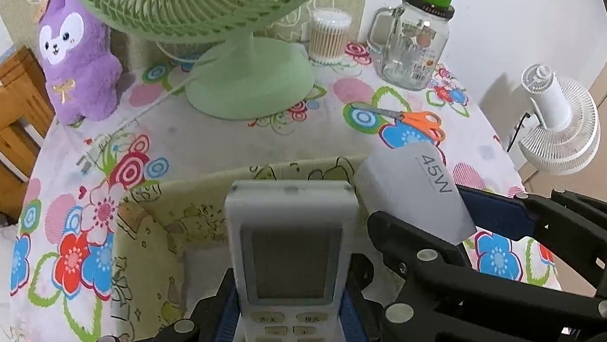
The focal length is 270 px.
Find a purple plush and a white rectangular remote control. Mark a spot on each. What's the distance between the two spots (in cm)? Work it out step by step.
Purple plush: at (79, 65), depth ≈ 22.8 cm
White rectangular remote control: at (290, 231), depth ≈ 9.2 cm
Difference across the image ≈ 32.7 cm
Depth difference = 22.8 - 9.2 = 13.6 cm
Total distance = √(difference across the image² + depth difference²) = √(32.7² + 13.6²) = 35.4 cm
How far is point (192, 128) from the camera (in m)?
0.29
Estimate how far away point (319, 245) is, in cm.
9.5
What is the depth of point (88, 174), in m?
0.26
